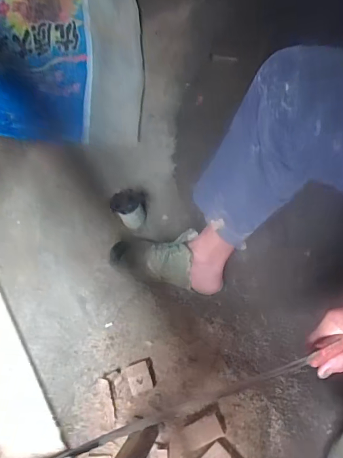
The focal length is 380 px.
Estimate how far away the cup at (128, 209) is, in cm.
85.6
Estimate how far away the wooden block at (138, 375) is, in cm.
76.8
